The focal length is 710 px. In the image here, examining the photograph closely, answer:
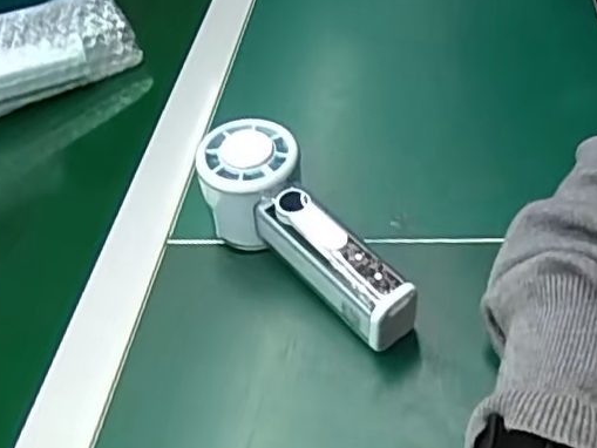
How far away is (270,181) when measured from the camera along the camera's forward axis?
0.394 m

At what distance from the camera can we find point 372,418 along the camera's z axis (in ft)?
1.158

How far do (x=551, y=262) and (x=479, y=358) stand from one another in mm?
79

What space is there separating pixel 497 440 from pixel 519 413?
0.043ft

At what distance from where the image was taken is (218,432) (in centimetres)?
37.7

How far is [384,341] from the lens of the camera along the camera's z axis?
36.1 centimetres

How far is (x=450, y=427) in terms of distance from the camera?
1.120ft

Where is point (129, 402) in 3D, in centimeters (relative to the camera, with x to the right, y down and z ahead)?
(-8.6, 9.2, 38.9)

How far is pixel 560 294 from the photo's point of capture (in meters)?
0.305

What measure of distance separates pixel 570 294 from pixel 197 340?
0.205m

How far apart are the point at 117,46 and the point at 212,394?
1.077ft

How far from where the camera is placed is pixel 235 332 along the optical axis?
1.325ft

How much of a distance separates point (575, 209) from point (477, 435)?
0.115 meters

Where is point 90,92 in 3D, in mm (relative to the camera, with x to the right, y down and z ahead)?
(-170, -110, 604)

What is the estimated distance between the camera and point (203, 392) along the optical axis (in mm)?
391

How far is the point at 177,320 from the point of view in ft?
1.365

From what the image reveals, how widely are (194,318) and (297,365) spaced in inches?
2.83

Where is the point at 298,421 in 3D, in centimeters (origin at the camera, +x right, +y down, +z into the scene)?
(0.1, 9.6, 35.6)
